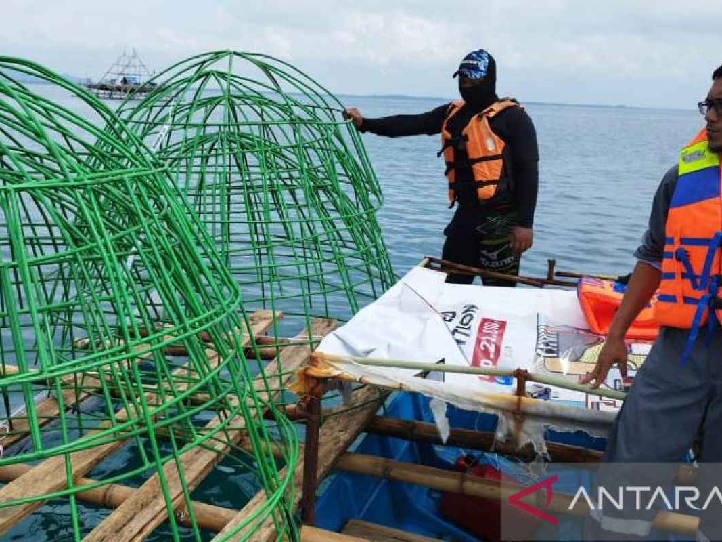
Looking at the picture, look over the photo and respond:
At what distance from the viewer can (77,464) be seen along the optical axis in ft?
11.4

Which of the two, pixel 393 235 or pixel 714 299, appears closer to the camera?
pixel 714 299

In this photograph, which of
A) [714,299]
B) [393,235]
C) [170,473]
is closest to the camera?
[714,299]

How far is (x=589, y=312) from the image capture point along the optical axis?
394cm

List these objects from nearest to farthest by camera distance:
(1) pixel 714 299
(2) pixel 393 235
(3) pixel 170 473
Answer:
(1) pixel 714 299
(3) pixel 170 473
(2) pixel 393 235

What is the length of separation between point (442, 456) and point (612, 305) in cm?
165

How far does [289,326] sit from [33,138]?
21.1ft

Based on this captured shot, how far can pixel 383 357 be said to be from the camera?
321cm

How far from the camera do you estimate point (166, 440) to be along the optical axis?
15.9 feet

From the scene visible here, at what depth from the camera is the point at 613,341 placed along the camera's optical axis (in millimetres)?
2884

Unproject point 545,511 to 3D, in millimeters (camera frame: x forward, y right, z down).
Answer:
(3516, 923, 1198)

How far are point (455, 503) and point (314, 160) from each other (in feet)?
61.9

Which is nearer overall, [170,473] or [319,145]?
[170,473]

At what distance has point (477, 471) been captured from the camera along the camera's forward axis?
4.24 meters

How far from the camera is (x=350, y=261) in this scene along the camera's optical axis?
1110cm

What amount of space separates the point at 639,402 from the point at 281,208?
2.21m

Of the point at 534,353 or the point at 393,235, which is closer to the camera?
the point at 534,353

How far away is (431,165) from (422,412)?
74.3 ft

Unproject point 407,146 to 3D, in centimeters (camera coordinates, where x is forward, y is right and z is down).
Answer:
(3558, 236, -631)

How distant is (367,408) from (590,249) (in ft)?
38.5

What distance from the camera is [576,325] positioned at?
3.95 meters

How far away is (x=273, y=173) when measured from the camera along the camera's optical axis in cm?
395

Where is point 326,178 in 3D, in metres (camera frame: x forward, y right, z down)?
(4.55, -0.22, -0.60)
